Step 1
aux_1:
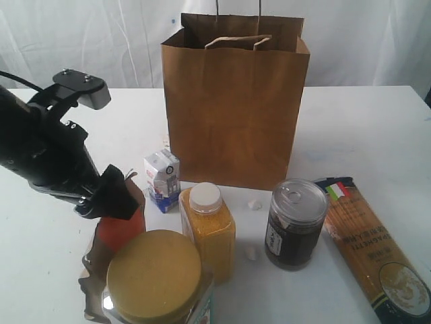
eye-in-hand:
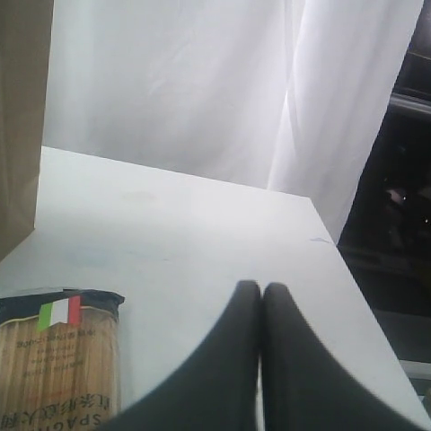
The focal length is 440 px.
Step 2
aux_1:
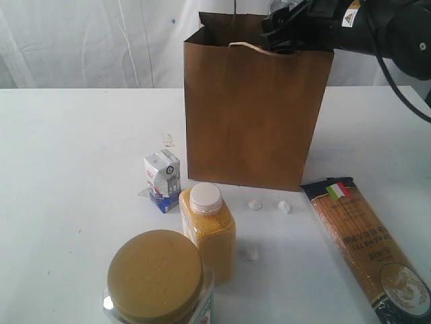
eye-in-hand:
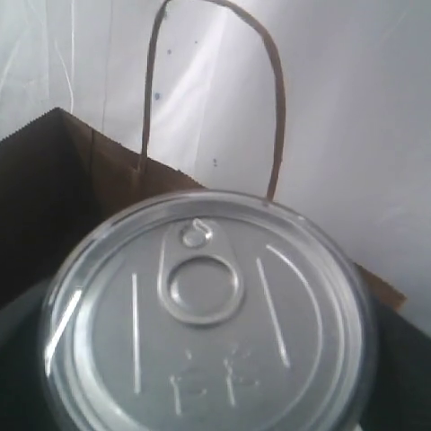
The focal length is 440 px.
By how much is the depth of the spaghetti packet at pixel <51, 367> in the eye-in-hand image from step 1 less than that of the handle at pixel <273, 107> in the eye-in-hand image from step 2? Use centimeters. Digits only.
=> 21.0
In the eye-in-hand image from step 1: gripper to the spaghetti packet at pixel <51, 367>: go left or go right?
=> left
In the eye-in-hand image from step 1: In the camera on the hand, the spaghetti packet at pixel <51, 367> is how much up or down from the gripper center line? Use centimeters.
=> down 14.7
